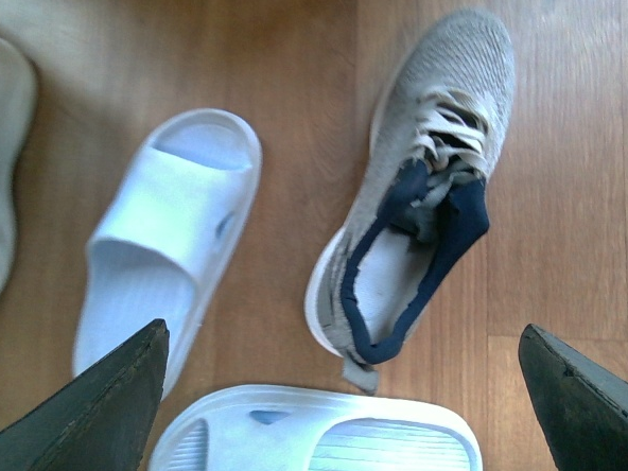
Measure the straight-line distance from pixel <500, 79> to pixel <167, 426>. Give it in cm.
About 35.4 centimetres.
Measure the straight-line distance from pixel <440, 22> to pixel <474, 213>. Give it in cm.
About 15.8 centimetres.
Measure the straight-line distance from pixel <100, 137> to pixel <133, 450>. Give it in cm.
About 33.1 centimetres.
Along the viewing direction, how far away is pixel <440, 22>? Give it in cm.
About 30.0 centimetres.
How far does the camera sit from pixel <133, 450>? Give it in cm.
About 8.5 centimetres.
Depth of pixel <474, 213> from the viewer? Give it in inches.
About 8.9 inches.
